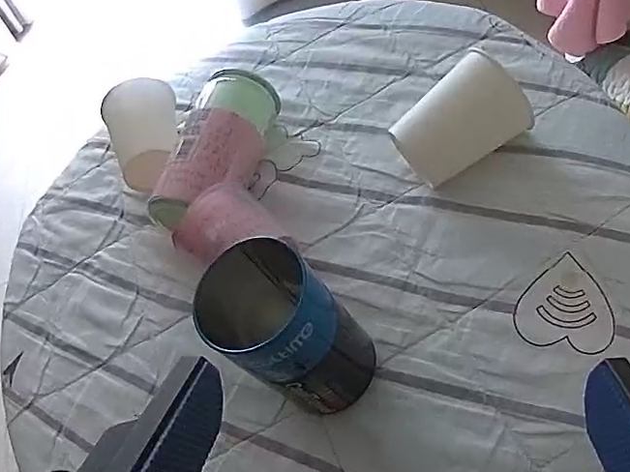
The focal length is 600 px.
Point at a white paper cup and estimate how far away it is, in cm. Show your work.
Location: (472, 112)
Edges: (405, 158), (514, 79)
Size in pixels = √((514 - 405)² + (158 - 79)²) = 135 px
True size ≈ 9.2 cm
Depth = focal length · true size / size in pixels = 600 · 9.2 / 135 = 40.9 cm
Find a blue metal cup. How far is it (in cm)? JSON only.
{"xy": [263, 309], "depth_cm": 31.0}
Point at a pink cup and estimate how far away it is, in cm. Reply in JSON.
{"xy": [225, 217], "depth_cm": 38.7}
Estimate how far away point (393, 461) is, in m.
0.33
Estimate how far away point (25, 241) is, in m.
0.50
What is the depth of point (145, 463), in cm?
8.4
